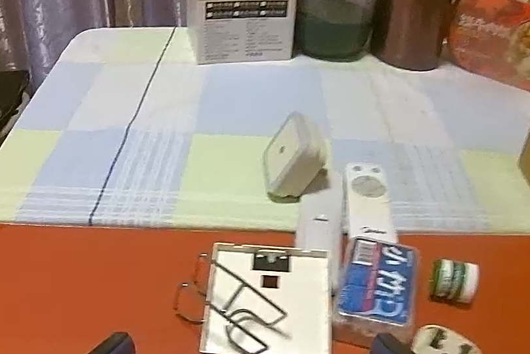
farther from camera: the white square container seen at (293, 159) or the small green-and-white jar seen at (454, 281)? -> white square container
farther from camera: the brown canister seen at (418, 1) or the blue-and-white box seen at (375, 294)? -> brown canister
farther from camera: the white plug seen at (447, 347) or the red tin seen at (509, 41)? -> red tin
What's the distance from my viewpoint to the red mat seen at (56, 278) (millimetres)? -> 370
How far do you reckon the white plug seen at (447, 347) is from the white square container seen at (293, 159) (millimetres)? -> 200
